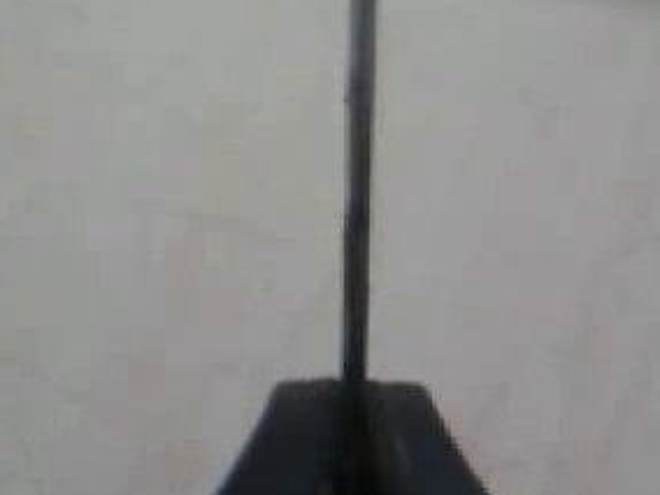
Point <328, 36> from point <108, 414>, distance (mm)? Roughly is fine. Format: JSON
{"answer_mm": 83}
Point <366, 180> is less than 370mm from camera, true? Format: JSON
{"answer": true}
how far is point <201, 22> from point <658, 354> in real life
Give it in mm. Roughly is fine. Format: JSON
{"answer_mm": 108}
